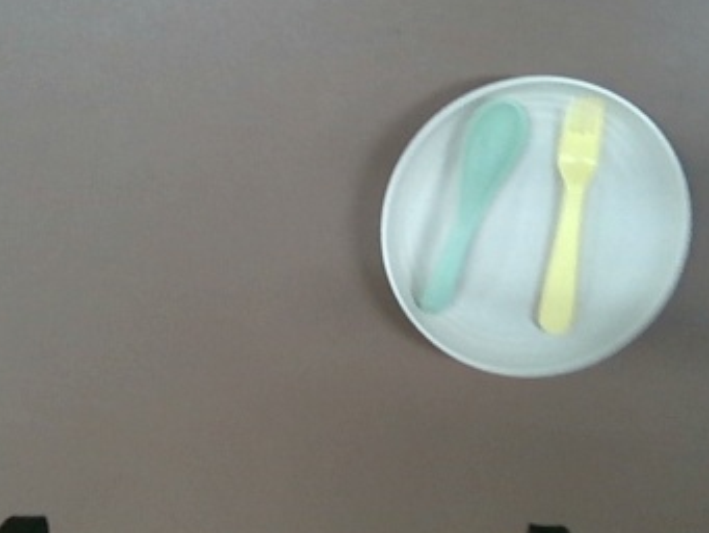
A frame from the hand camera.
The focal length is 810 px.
**Question:** For this image, determine the depth of the pale round plate at (520, 323). Measure in centimeters. Just the number.
**Answer:** 56.6

**Question:** Now find how far the yellow fork at (568, 242) is from pixel (75, 367). Measure in centimeters. Just the number.
**Answer:** 36.0

**Question:** Point to a muted green spoon, then give the depth in centimeters.
**Answer:** (464, 205), 54.3 cm

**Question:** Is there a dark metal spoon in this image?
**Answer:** no

